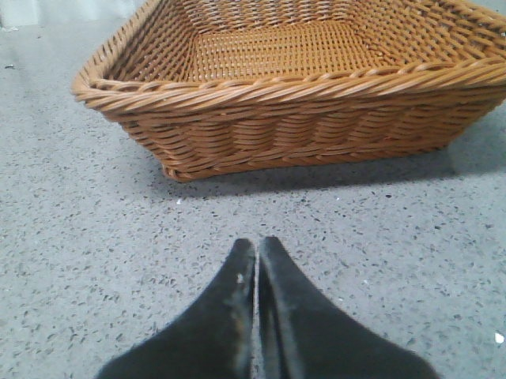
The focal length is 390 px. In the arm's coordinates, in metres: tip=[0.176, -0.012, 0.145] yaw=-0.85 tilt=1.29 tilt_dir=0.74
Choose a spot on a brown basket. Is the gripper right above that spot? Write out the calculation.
Brown basket: pixel (225, 86)
Going straight down, the gripper lands at: (255, 360)
Error right in the image ≈ -0.012 m
Error up in the image ≈ 0.091 m
Image right, in the arm's axes = (cos(yaw), sin(yaw)) = (cos(-0.85), sin(-0.85)) = (0.660, -0.751)
Image up, in the arm's axes = (-sin(yaw), cos(yaw)) = (0.751, 0.660)
Move = error right * image right + error up * image up = -0.012 * (0.660, -0.751) + 0.091 * (0.751, 0.660) = (0.060, 0.069) m
New position = tip + move = (0.176, -0.012) + (0.060, 0.069) = (0.236, 0.057) m
Distance to move = sqrt(0.060^2 + 0.069^2) = 0.091 m
Lined up (within 0.02 m)? 0.091 >= 0.02, so no
